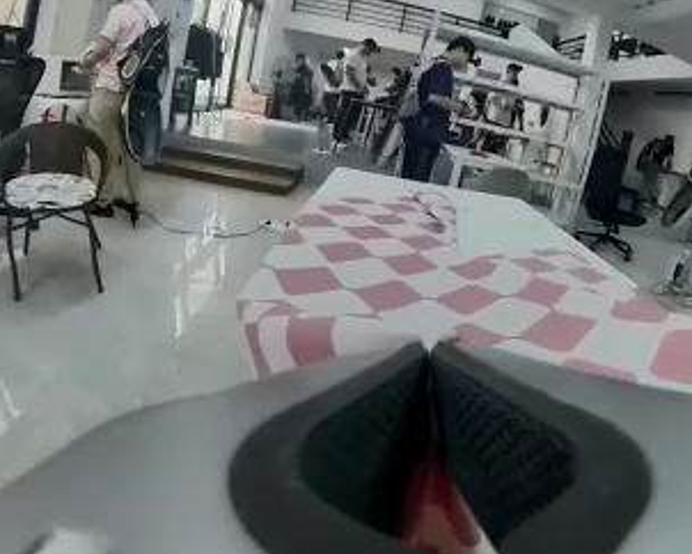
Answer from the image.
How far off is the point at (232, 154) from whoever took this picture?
Looks like 3.66 m.

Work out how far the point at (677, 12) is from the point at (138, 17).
I get 4.94 m.

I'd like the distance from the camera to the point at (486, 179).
1.97 m, roughly.

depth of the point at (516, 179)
Around 1.95 m.

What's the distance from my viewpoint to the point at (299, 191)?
Close to 3.51 m.

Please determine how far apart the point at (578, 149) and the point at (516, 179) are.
Around 2.22 m.

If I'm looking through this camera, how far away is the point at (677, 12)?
I'd estimate 1.81 m.

